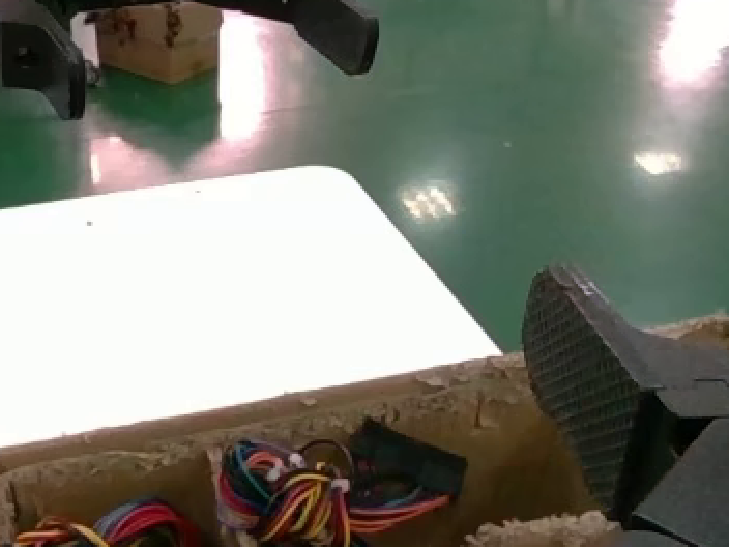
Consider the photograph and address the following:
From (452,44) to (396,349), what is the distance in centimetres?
242.6

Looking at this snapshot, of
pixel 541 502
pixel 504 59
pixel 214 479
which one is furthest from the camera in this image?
pixel 504 59

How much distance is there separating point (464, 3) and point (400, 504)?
10.661ft

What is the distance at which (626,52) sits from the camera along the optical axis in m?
3.138

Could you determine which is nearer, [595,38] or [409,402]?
[409,402]

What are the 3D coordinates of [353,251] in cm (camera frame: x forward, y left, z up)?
(100.7, 1.6, 2.4)

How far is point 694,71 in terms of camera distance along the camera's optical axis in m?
3.037

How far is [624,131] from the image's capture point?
2685mm

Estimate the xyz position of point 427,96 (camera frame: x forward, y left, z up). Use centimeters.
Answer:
(281.7, -17.9, 53.7)

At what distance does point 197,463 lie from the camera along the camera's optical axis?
404mm

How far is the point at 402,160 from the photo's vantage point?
97.98 inches

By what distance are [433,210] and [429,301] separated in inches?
53.47

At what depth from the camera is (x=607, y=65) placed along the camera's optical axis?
10.006 ft

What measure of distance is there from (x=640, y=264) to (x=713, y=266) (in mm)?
150

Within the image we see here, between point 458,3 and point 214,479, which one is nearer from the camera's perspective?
point 214,479

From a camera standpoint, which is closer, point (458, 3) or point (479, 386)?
point (479, 386)

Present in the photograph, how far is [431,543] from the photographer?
44.6 centimetres

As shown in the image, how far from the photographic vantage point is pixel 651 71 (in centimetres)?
302.3

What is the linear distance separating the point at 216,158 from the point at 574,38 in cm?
142.8

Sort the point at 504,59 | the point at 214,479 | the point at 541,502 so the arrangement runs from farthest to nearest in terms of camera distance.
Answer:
the point at 504,59, the point at 541,502, the point at 214,479

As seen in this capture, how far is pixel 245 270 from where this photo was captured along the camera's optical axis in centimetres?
95.8

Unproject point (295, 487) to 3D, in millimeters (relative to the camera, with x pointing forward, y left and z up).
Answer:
(383, 30, -90)

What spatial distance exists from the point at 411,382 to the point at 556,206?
6.404 feet
